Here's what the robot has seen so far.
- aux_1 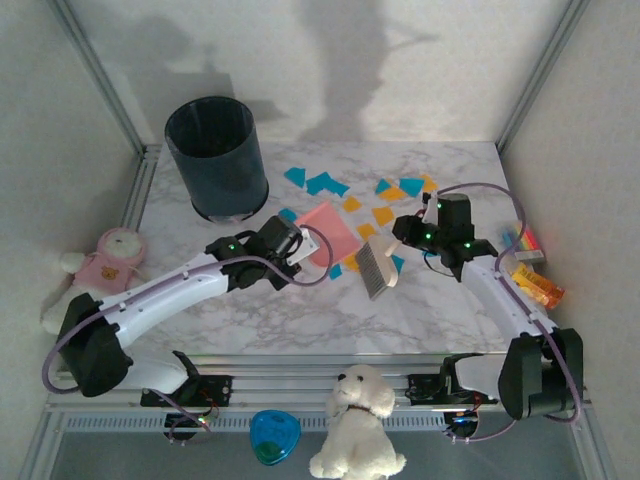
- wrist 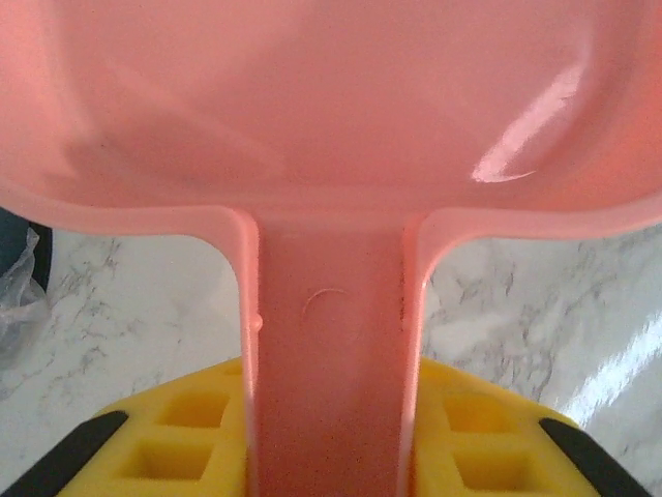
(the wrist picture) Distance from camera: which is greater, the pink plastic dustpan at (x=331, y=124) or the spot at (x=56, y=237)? The spot at (x=56, y=237)
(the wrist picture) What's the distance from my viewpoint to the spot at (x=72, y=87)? 9.4 centimetres
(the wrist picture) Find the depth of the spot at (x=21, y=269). 27.9 centimetres
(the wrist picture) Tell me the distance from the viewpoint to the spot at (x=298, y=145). 10.0 centimetres
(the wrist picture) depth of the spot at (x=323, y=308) 6.2 centimetres
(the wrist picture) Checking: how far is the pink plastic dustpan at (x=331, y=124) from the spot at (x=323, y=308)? 5.5 centimetres
